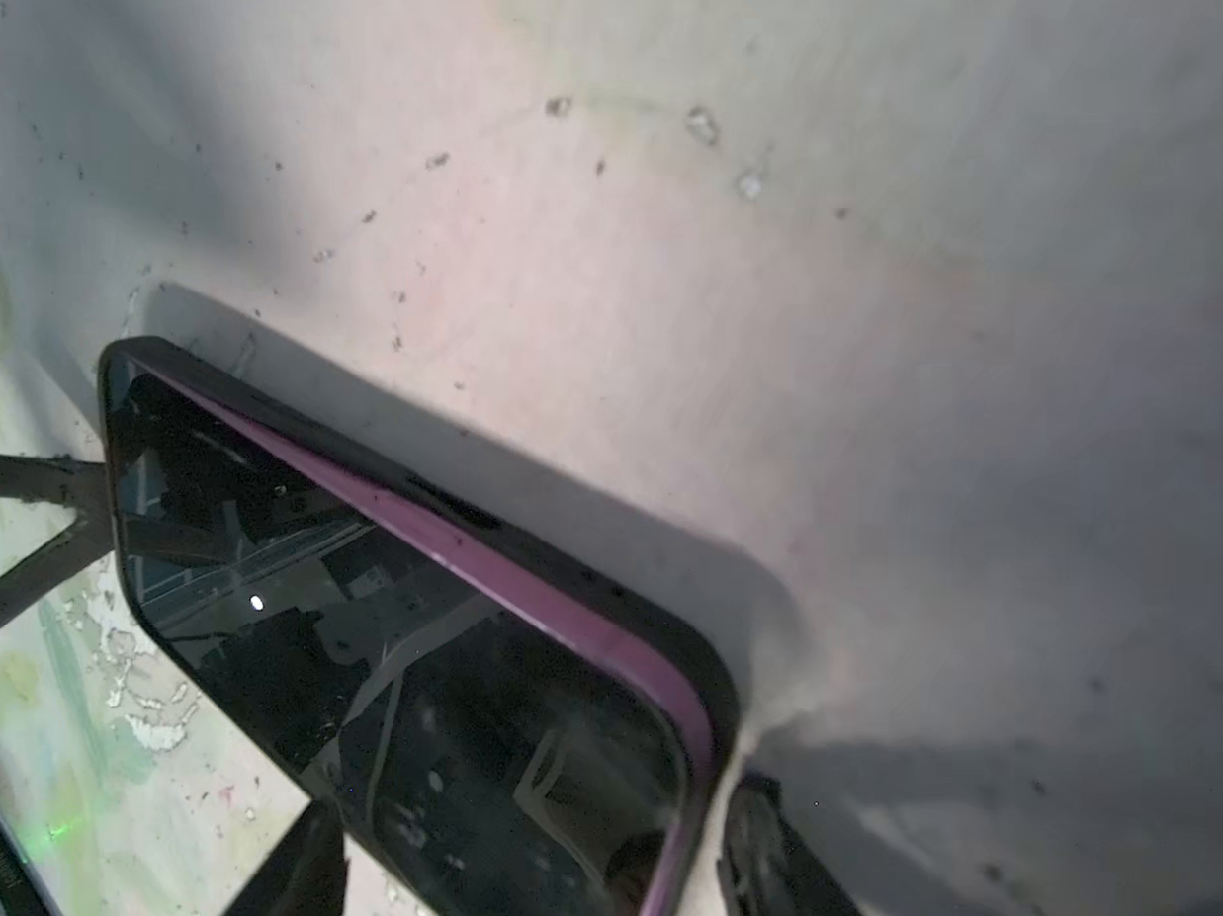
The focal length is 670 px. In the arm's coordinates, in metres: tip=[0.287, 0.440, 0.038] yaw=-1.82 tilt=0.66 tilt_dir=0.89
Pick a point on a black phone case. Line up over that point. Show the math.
Black phone case: pixel (485, 518)
Going straight down, the gripper lands at: (549, 793)
Offset right in the picture ≈ -0.018 m
Offset up in the picture ≈ 0.035 m
Picture right, in the arm's axes = (cos(yaw), sin(yaw)) = (cos(-1.82), sin(-1.82)) = (-0.247, -0.969)
Picture up, in the arm's axes = (-sin(yaw), cos(yaw)) = (0.969, -0.247)
Move = offset right × picture right + offset up × picture up = -0.018 × (-0.247, -0.969) + 0.035 × (0.969, -0.247) = (0.038, 0.009) m
Target = tip + move = (0.287, 0.440) + (0.038, 0.009) = (0.325, 0.449) m
Distance to move = √(0.038² + 0.009²) = 0.039 m
Lined up before moving (within 0.02 m)? 0.039 ≥ 0.02, so no
